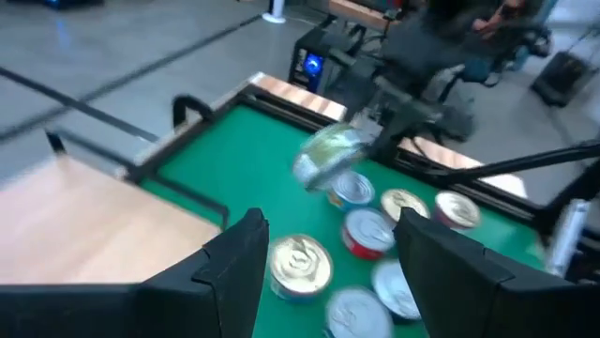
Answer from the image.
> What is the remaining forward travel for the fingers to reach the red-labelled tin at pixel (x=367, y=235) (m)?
0.331 m
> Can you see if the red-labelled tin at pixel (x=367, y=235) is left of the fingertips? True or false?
False
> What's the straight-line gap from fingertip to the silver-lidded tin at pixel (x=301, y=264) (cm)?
32.4 cm
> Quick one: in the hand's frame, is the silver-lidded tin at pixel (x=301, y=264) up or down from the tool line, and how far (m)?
Down by 0.205 m
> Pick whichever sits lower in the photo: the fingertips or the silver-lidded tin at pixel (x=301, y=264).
The silver-lidded tin at pixel (x=301, y=264)
